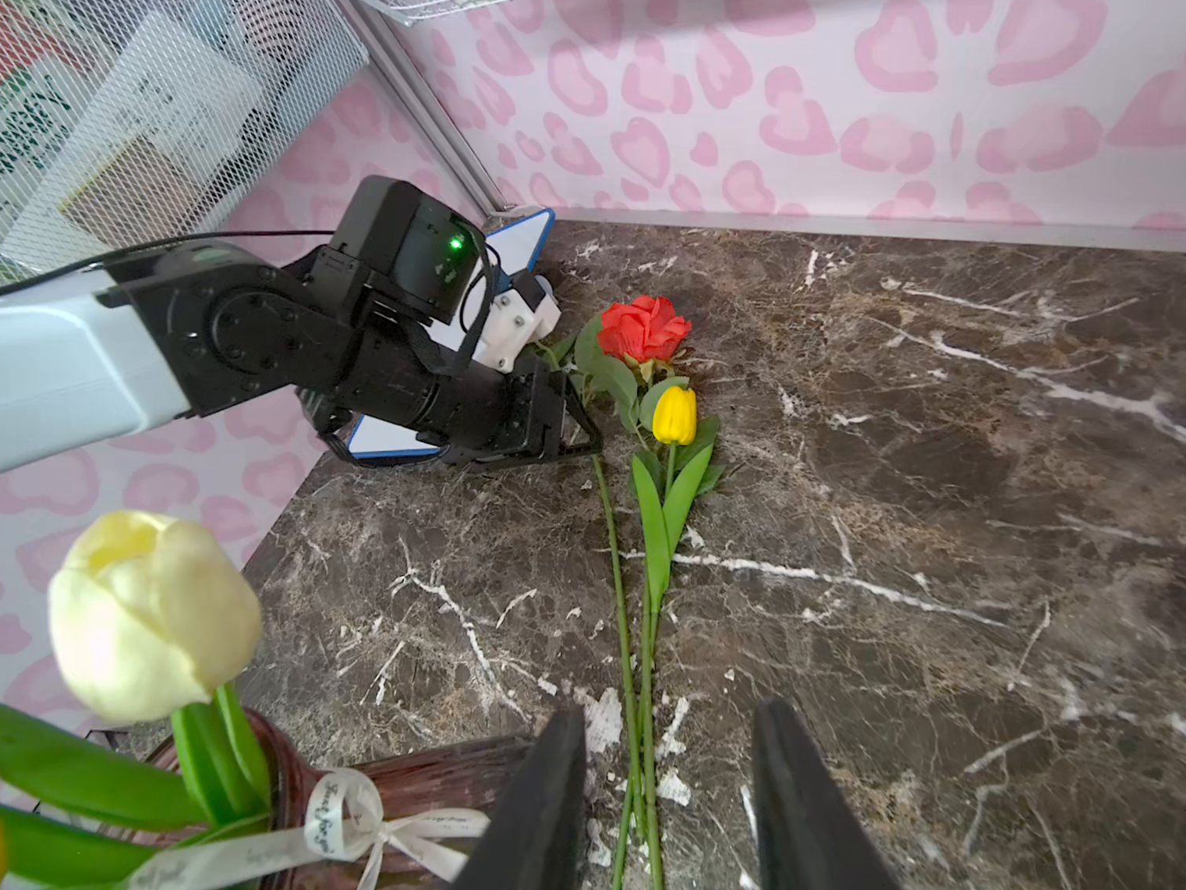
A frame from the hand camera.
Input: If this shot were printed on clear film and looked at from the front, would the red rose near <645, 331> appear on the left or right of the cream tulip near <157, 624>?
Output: right
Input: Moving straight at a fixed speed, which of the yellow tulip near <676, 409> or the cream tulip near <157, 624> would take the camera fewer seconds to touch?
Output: the cream tulip
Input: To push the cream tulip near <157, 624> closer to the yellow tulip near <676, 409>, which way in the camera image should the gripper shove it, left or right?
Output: right
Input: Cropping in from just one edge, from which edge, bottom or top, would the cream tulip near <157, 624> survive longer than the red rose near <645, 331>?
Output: top
